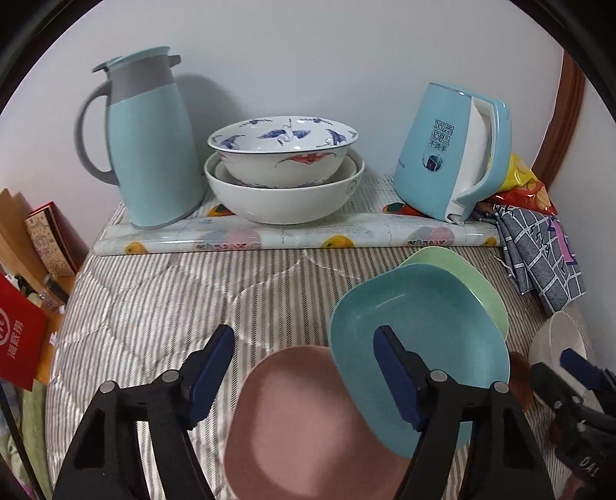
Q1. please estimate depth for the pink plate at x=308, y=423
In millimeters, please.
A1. The camera is 155 millimeters from the pink plate at x=308, y=423.

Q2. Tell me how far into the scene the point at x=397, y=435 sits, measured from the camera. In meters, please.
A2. 0.107 meters, roughly.

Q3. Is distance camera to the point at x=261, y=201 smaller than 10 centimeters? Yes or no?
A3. no

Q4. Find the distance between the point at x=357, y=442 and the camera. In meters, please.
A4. About 0.144 meters.

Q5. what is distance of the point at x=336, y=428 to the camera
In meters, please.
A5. It's roughly 0.152 meters from the lens.

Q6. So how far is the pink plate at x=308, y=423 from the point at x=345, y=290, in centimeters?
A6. They're about 13.6 centimeters apart.

